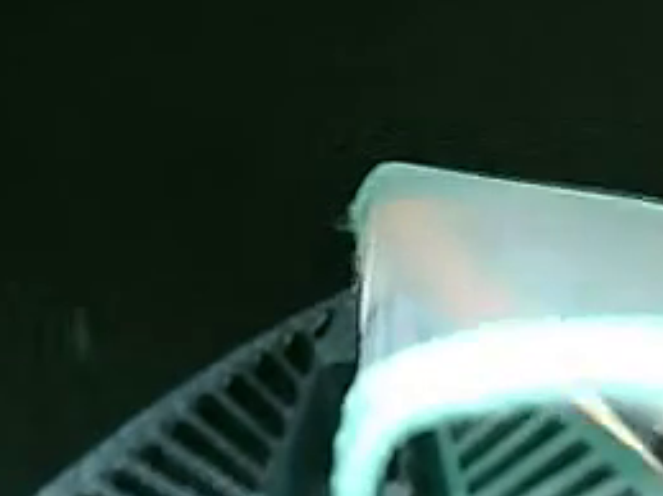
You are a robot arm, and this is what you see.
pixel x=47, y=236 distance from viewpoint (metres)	0.304
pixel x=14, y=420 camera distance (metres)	0.297
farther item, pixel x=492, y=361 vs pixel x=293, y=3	pixel x=293, y=3
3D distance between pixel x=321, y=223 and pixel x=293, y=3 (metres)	0.061
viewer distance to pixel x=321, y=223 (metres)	0.297
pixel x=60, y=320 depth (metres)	0.300
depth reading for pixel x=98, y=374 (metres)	0.296
